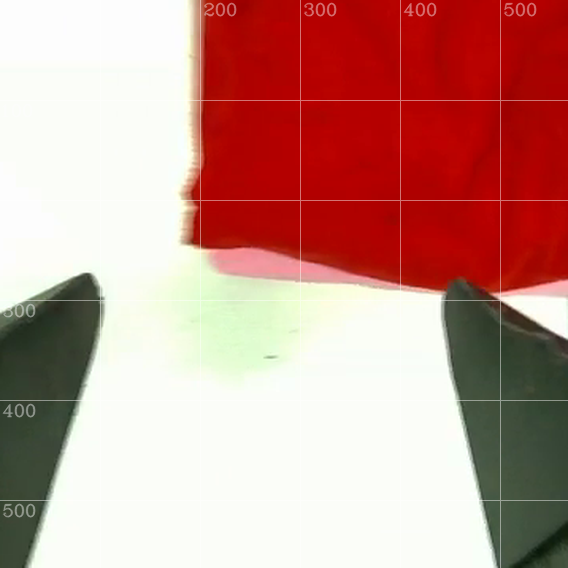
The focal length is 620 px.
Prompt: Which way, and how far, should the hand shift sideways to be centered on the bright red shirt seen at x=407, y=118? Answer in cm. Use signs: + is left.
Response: -6.8

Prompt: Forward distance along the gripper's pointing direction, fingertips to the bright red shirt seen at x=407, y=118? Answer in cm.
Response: 18.9

